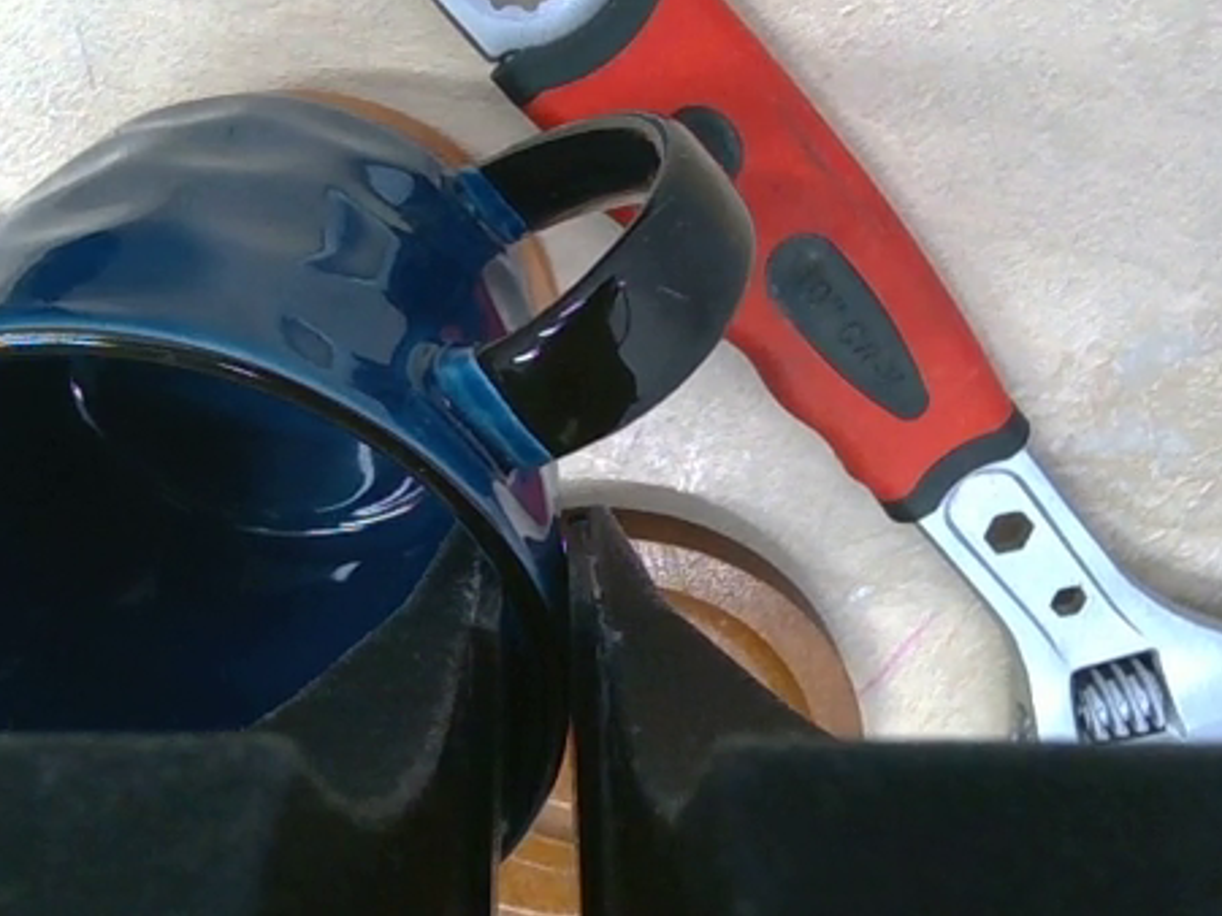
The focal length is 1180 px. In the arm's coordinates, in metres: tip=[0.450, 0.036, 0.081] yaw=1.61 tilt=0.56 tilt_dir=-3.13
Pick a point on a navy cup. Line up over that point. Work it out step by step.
Navy cup: pixel (139, 415)
Where the gripper would land: (535, 368)
Error right in the image ≈ -0.059 m
Error up in the image ≈ 0.005 m (measured in the arm's xy plane; from this camera angle, the point appears below the landing spot)
Image right, in the arm's axes = (cos(yaw), sin(yaw)) = (cos(1.61), sin(1.61)) = (-0.039, 0.999)
Image up, in the arm's axes = (-sin(yaw), cos(yaw)) = (-0.999, -0.039)
Move = error right · image right + error up · image up = -0.059 · (-0.039, 0.999) + 0.005 · (-0.999, -0.039) = (-0.003, -0.059) m
New position = tip + move = (0.450, 0.036) + (-0.003, -0.059) = (0.447, -0.023) m
Distance to move = √((-0.003)² + (-0.059)²) = 0.059 m
Lined up before moving (within 0.02 m)? 0.059 ≥ 0.02, so no
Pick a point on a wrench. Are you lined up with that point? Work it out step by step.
Wrench: pixel (827, 315)
Where the gripper would land: (535, 368)
Error right in the image ≈ 0.048 m
Error up in the image ≈ 0.013 m
Image right, in the arm's axes = (cos(yaw), sin(yaw)) = (cos(1.61), sin(1.61)) = (-0.039, 0.999)
Image up, in the arm's axes = (-sin(yaw), cos(yaw)) = (-0.999, -0.039)
Move = error right · image right + error up · image up = 0.048 · (-0.039, 0.999) + 0.013 · (-0.999, -0.039) = (-0.015, 0.047) m
New position = tip + move = (0.450, 0.036) + (-0.015, 0.047) = (0.435, 0.083) m
Distance to move = √((-0.015)² + 0.047²) = 0.049 m
Lined up (within 0.02 m)? 0.049 ≥ 0.02, so no
